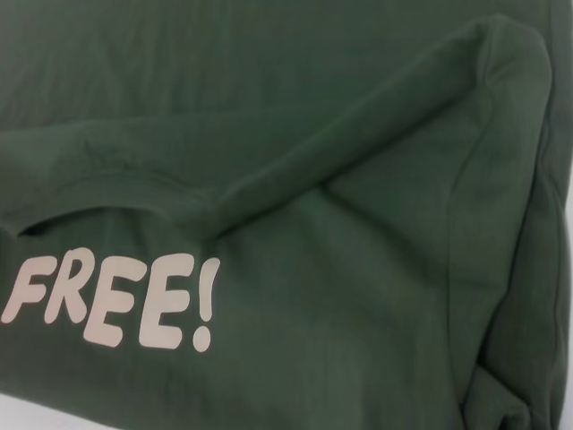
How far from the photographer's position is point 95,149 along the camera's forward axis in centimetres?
38.7

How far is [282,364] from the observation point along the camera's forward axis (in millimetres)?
265

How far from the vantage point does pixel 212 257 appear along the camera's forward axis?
1.016 feet

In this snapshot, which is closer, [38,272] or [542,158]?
[542,158]

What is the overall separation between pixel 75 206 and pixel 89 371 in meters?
0.116

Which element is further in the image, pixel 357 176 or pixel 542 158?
pixel 357 176

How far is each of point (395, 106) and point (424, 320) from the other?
10.5cm

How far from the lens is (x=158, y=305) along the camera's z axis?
1.030 feet

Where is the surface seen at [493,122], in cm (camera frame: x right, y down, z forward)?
(9.0, -4.2, 24.5)

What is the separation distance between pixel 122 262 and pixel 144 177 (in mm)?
57

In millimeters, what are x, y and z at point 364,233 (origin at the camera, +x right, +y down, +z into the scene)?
(36, 8, 266)

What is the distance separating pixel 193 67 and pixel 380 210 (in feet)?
0.585

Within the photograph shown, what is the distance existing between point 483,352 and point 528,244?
5.0 cm

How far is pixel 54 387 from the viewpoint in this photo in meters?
0.329

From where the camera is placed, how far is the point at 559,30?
25.9 cm

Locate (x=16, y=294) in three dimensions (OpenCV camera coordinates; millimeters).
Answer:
(-187, 53, 372)

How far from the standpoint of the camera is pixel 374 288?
0.253m

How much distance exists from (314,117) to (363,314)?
117mm

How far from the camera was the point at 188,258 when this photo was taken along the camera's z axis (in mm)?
316

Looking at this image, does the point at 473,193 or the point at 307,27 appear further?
the point at 307,27

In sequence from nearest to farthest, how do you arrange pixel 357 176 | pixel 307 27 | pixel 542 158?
pixel 542 158, pixel 357 176, pixel 307 27

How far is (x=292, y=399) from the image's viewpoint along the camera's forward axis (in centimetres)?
25.6

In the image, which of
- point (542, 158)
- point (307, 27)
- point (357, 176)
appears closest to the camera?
point (542, 158)
